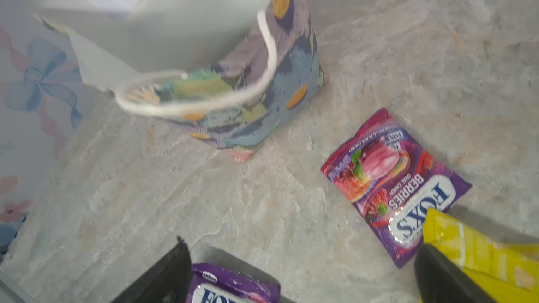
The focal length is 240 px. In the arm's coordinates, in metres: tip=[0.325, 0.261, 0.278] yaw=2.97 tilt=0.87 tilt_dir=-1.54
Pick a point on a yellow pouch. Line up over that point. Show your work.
Yellow pouch: at (497, 262)
Where the gripper would land: (345, 233)
Offset right in the image ≈ 0.164 m
Offset up in the image ≈ -0.026 m
Image right, in the arm's axes = (cos(yaw), sin(yaw)) = (cos(2.97), sin(2.97)) = (-0.985, 0.171)
Image up, in the arm's axes = (-sin(yaw), cos(yaw)) = (-0.171, -0.985)
Move = offset right * image right + offset up * image up = 0.164 * (-0.985, 0.171) + (-0.026) * (-0.171, -0.985) = (-0.157, 0.054) m
Goal = tip + move = (0.325, 0.261) + (-0.157, 0.054) = (0.168, 0.315) m
Distance to move = sqrt((-0.157)^2 + 0.054^2) = 0.166 m
Already lined up (within 0.02 m)? 0.166 >= 0.02, so no
